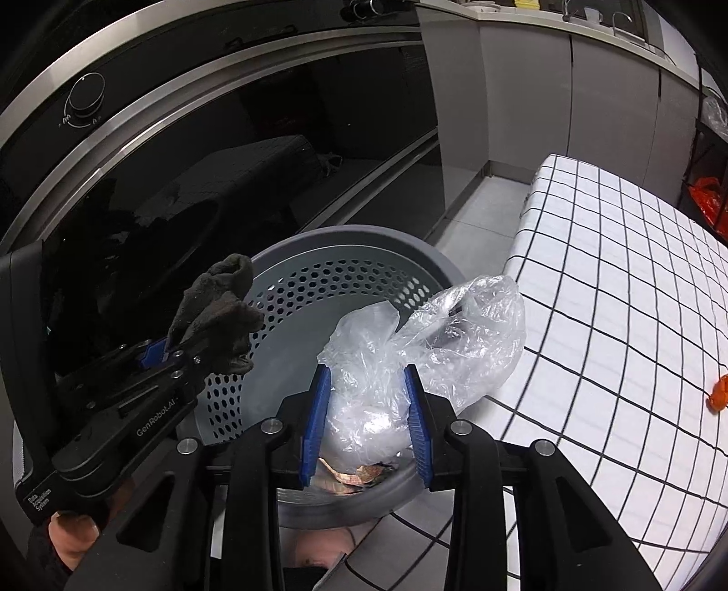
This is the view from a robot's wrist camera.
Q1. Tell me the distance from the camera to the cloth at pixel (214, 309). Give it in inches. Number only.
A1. 6.3

